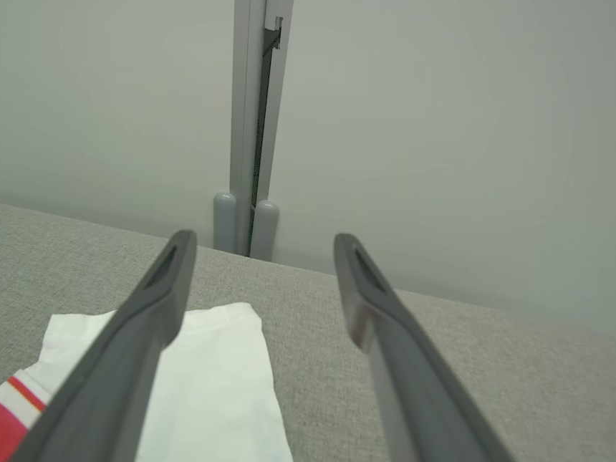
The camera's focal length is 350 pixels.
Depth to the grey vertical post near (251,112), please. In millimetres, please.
468 millimetres
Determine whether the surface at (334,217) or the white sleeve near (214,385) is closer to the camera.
the white sleeve near (214,385)
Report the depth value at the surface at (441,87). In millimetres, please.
413 millimetres
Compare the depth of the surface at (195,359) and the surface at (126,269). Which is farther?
the surface at (126,269)
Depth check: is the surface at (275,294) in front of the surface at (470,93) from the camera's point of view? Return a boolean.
true
